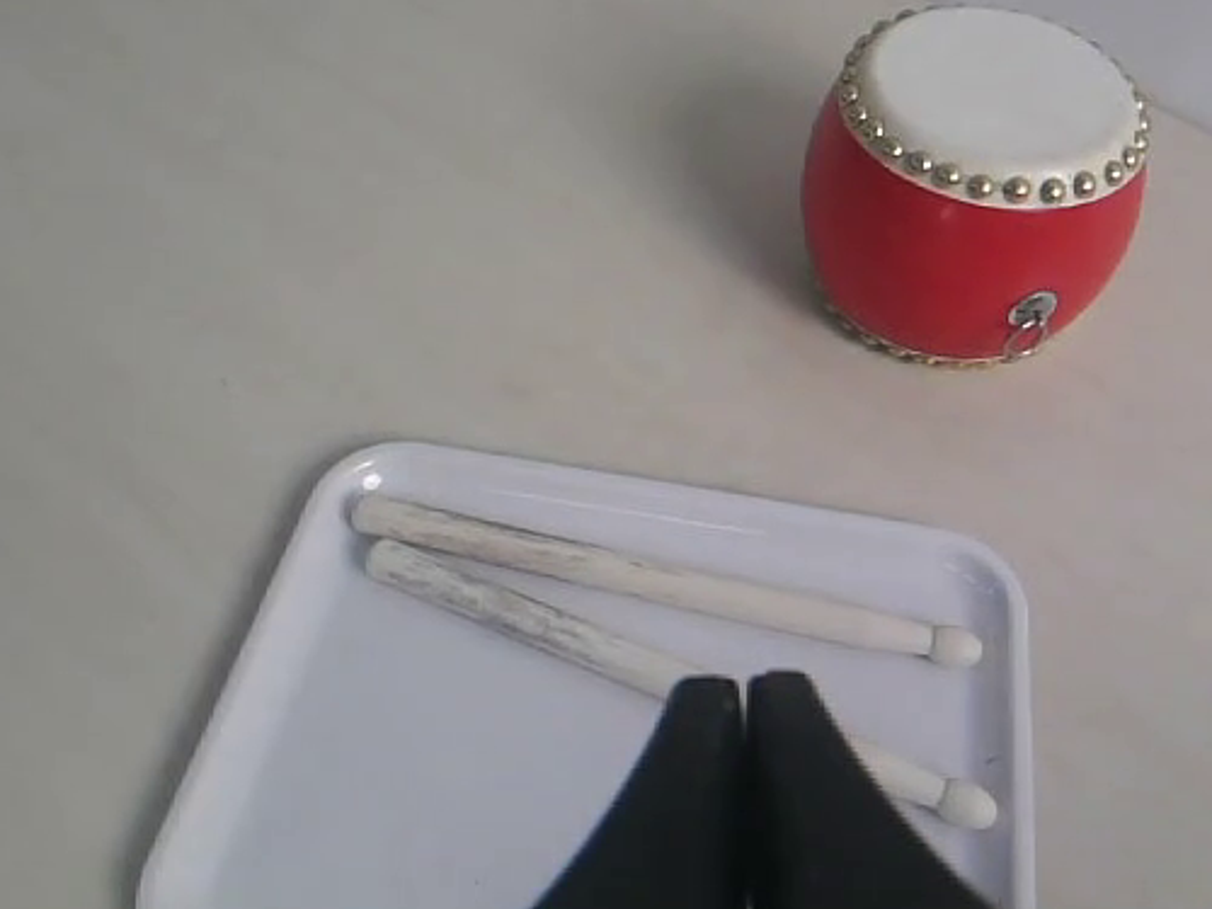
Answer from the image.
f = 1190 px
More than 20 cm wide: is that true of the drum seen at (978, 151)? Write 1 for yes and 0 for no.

0

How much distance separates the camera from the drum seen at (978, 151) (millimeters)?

437 mm

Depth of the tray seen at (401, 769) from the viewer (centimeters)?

38.5 cm

